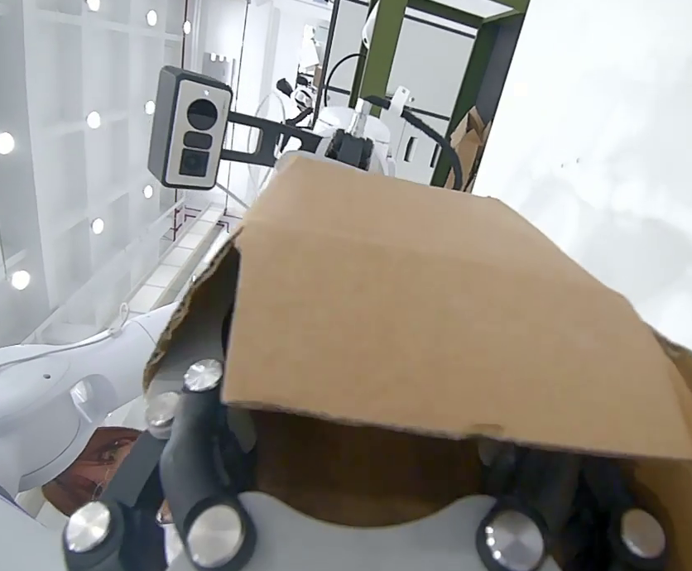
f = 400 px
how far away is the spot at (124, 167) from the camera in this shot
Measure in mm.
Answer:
5315
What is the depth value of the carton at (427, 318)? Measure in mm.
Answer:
75
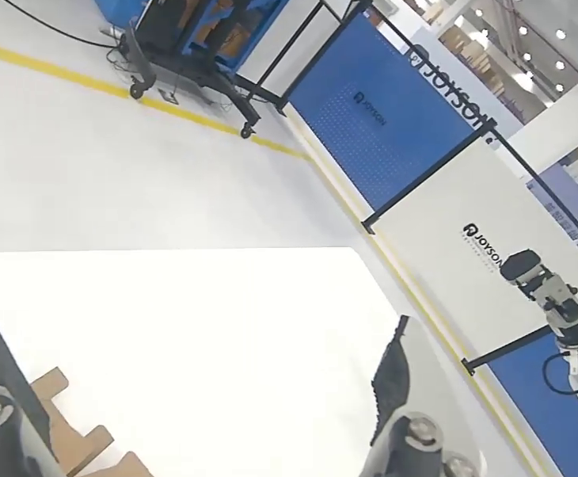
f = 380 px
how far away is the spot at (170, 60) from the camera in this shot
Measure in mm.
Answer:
2404
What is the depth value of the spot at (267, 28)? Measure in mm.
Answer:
3301
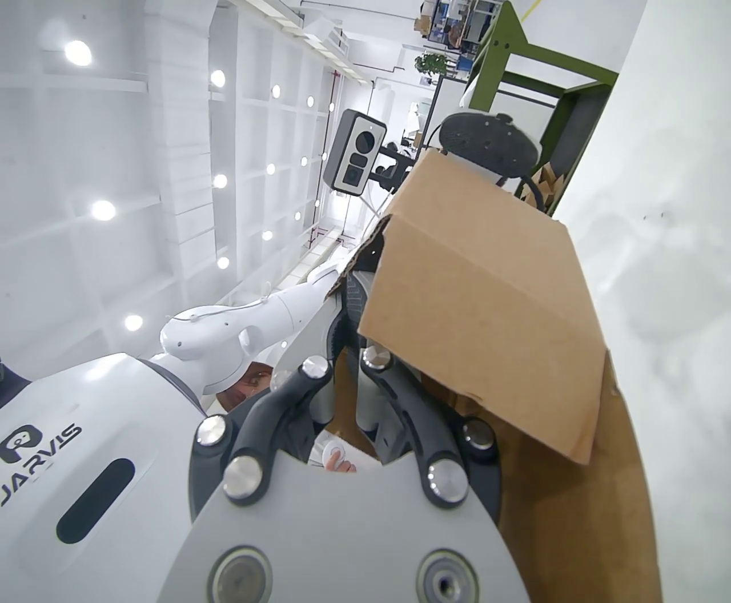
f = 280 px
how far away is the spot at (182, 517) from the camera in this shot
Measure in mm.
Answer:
232
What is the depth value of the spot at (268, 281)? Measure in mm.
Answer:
5880
